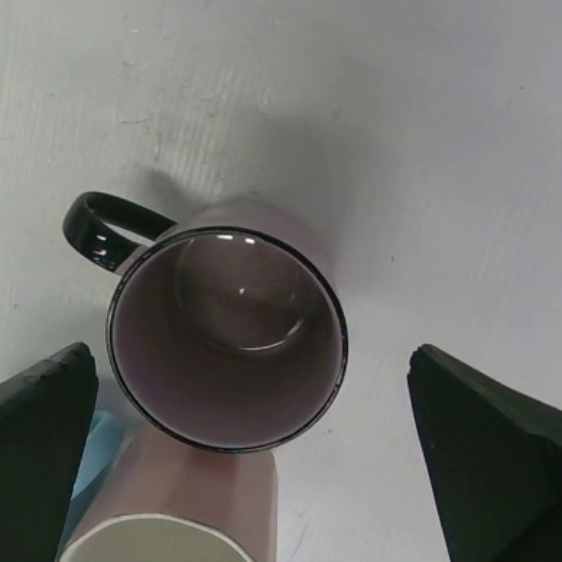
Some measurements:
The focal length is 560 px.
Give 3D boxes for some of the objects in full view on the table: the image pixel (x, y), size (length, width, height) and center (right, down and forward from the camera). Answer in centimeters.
- purple mug: [227, 331]; [10.6, 8.8, 8.6]; [-2.3, 0.3, 24.3] cm

